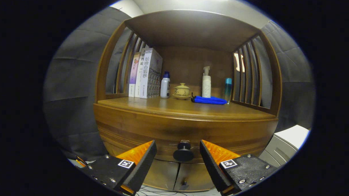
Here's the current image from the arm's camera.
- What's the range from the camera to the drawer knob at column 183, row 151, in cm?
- approximately 12.7 cm
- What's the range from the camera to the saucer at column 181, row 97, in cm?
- approximately 40.8 cm
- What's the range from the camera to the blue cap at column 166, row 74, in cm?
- approximately 41.1 cm
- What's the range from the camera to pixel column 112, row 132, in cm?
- approximately 19.1 cm
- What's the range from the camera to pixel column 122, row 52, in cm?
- approximately 29.2 cm
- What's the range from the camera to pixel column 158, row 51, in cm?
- approximately 52.0 cm
